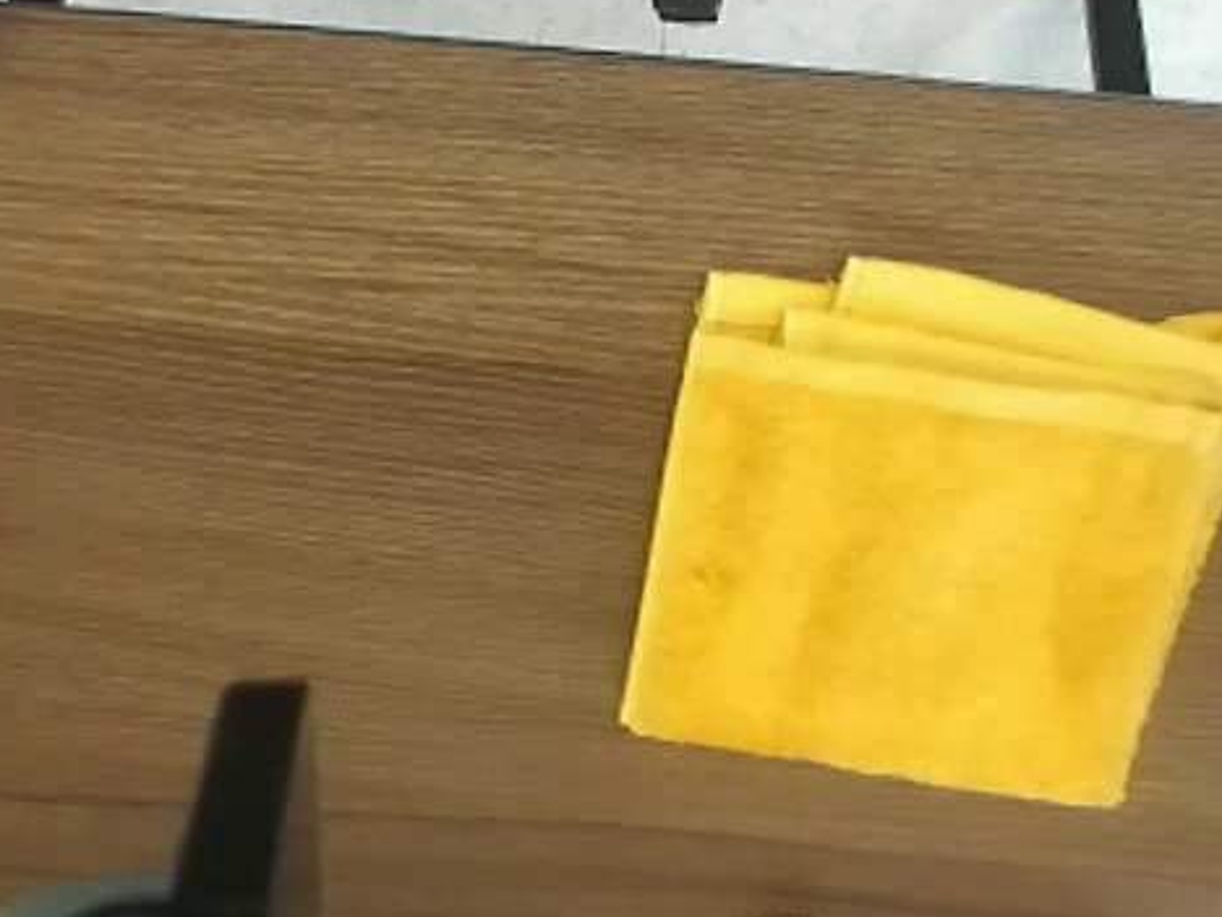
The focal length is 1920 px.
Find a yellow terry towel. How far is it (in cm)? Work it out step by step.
Location: (951, 442)
Endpoints: (665, 480), (1199, 569)
Apparent size = √((1199 - 665)² + (569 - 480)²) = 541 px
Real size ≈ 18.8 cm
Distance = focal length · real size / apparent size = 1920 · 18.8 / 541 = 66.7 cm
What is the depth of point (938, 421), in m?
0.66
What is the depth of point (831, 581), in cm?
68.8
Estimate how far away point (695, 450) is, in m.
0.68
